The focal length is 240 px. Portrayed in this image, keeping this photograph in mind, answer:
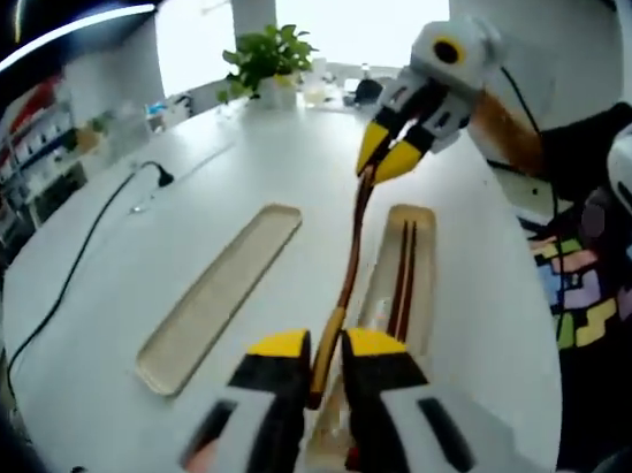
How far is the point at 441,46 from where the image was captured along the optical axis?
5.22 inches

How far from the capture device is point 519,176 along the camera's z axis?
167.9 cm

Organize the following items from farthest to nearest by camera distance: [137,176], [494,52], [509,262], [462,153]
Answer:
[137,176]
[462,153]
[509,262]
[494,52]

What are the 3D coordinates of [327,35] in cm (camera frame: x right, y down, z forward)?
(8.6, -203.6, 181.5)

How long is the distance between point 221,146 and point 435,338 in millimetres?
585

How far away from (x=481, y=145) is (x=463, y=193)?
210.3 cm

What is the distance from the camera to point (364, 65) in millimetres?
1046

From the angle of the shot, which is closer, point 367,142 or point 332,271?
point 367,142

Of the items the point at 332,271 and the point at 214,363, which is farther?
the point at 332,271

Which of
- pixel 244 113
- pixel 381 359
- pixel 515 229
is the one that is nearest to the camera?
pixel 381 359

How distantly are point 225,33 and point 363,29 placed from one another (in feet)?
5.668

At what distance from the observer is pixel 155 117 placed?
2.132 m

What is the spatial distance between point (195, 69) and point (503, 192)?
3754mm

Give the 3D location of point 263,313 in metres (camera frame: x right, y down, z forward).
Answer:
(-0.044, 0.064, 0.189)

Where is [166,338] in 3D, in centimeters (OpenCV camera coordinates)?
(-13.2, 9.1, 16.8)

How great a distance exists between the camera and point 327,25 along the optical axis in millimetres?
1742

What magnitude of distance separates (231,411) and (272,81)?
0.960 meters

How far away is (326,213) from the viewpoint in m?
0.285

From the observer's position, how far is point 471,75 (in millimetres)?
137

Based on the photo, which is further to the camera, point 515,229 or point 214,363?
point 515,229

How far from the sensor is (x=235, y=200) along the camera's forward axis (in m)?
0.327

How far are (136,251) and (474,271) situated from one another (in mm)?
402

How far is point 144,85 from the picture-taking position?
9.158 ft
